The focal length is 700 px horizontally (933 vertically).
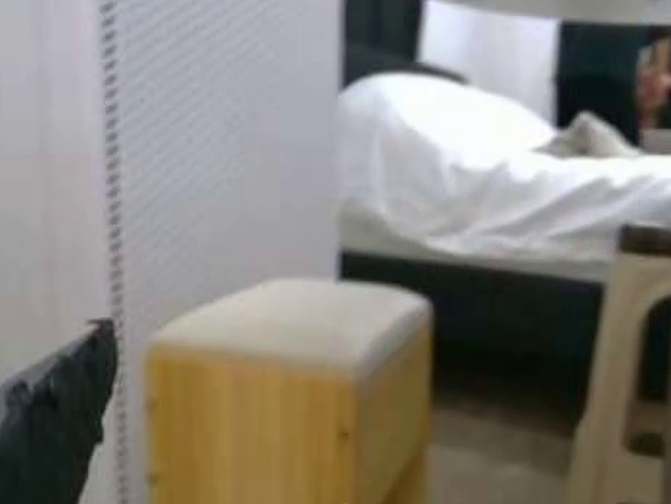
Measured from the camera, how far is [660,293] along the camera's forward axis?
1.32m

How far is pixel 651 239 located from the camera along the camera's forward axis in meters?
1.38

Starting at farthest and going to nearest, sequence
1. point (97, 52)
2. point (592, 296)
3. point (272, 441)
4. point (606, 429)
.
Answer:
1. point (592, 296)
2. point (606, 429)
3. point (97, 52)
4. point (272, 441)

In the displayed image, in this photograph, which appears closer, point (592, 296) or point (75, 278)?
point (75, 278)

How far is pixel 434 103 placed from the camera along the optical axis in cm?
225.7

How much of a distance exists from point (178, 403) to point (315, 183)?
62.7 cm

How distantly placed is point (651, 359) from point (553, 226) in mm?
561

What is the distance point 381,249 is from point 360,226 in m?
0.09

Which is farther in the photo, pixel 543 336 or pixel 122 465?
pixel 543 336

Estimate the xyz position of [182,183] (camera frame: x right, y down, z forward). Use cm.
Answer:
(-22.5, -7.4, 106.3)

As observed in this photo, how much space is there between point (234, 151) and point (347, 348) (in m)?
0.51

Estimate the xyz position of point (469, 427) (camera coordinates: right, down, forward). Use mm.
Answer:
(385, 381, 1991)

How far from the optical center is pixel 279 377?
688mm

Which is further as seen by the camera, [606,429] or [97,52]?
[606,429]

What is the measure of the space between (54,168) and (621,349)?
102.0 cm

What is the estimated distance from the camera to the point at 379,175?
2.23m

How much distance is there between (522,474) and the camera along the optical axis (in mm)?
1688

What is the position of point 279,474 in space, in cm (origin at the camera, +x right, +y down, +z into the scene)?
(-5.6, 16.8, 69.6)

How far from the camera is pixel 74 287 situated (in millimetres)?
1014

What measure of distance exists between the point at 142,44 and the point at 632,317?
94.5 cm

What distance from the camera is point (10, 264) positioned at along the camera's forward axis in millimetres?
1102

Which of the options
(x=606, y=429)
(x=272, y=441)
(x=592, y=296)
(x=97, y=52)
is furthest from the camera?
(x=592, y=296)

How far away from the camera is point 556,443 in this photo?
188.0cm
